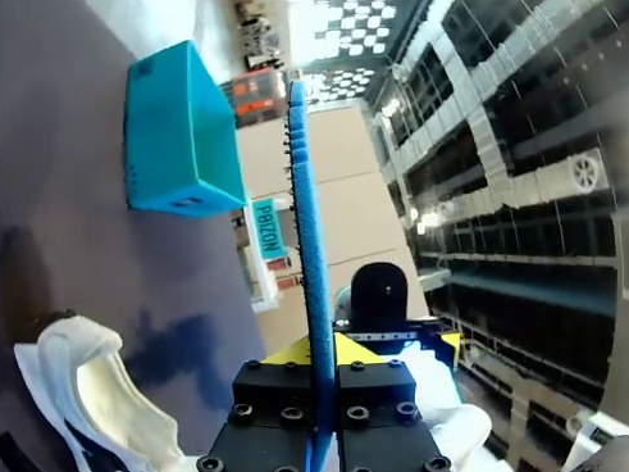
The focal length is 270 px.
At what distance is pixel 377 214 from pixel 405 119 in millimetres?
6276

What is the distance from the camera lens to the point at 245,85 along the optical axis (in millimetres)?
3783

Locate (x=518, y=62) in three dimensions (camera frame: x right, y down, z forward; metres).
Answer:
(3.659, -3.165, 3.092)

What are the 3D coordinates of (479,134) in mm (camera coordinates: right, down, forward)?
(3453, -2142, 4636)

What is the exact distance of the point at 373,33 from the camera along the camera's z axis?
20.274 feet

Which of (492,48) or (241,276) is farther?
(492,48)

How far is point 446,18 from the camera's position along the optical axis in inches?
167.69

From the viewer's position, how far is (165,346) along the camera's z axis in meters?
0.391

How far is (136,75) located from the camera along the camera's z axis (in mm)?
370

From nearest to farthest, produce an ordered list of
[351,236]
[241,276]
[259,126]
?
[241,276], [351,236], [259,126]

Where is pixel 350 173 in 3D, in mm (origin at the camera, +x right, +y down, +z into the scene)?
(347, -605, 2578)

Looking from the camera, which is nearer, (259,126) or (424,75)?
(259,126)

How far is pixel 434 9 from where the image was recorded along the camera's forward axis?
4378mm

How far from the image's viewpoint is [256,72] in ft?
12.284

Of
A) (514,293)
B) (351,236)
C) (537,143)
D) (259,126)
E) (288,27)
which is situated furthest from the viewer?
(288,27)

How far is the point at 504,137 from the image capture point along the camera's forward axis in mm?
4257

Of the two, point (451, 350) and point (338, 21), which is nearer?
point (451, 350)

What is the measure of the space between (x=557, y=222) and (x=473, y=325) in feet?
12.323

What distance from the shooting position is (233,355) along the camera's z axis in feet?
2.278

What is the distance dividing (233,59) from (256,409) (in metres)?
7.091

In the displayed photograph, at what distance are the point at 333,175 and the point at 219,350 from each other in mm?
2196

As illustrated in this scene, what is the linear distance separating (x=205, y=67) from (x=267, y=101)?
386.0cm

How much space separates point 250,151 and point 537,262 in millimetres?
5399
